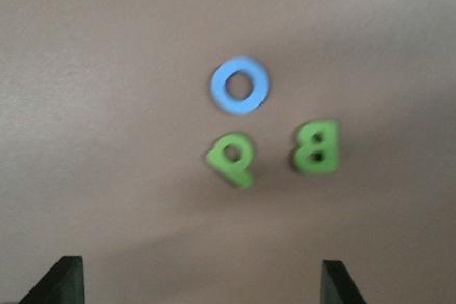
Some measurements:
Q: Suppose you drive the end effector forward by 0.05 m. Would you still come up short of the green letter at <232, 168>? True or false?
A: true
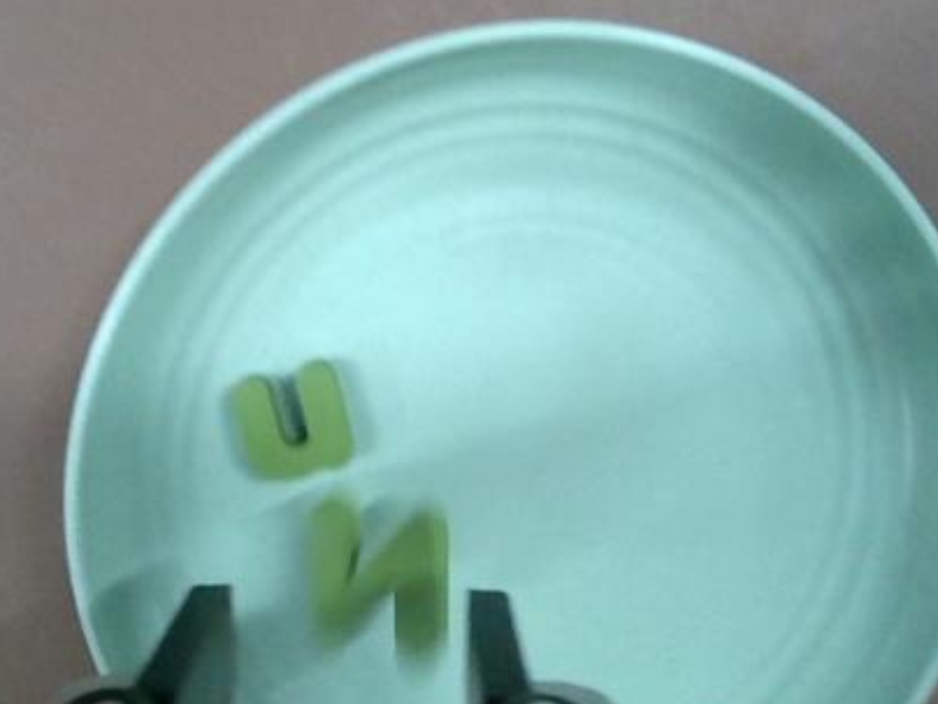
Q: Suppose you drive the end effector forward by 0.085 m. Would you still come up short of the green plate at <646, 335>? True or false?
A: false
